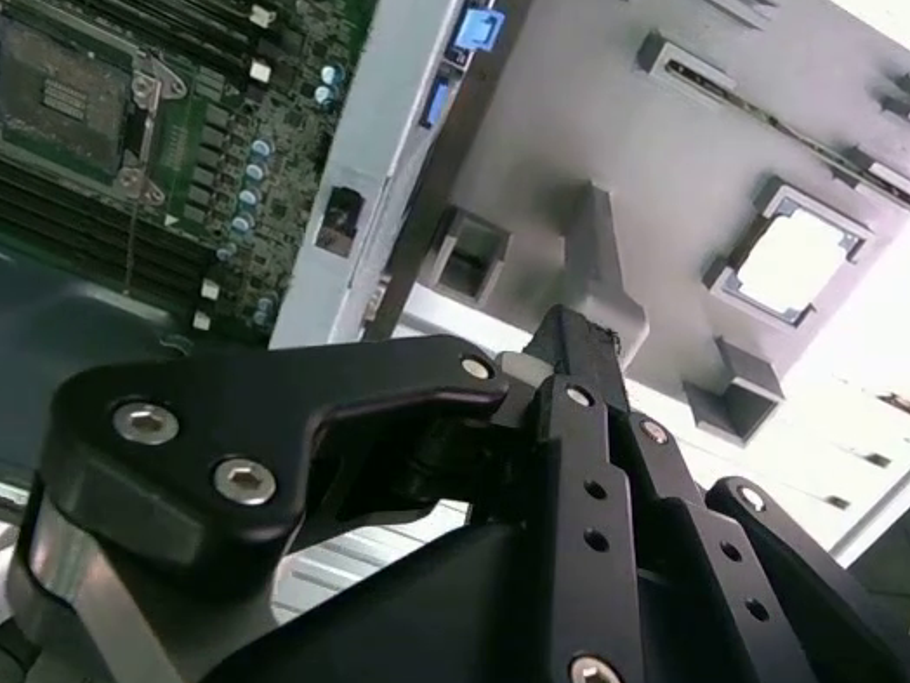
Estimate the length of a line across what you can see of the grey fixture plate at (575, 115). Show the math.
Actual span ≈ 21.2 cm
Edge pixels: (499, 81), (879, 253)
Span in the image = √((879 − 499)² + (253 − 81)²) = 417 px
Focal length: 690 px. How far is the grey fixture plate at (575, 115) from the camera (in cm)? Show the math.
Depth = focal length × actual span ÷ span in the image = 690 × 21.2 ÷ 417 = 35.1 cm
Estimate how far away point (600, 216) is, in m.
0.308
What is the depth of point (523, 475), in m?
0.103
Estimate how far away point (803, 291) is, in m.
0.353
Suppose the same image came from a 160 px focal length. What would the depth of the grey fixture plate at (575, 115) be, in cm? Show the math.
Depth = focal length × actual span ÷ span in the image = 160 × 21.2 ÷ 417 = 8.1 cm
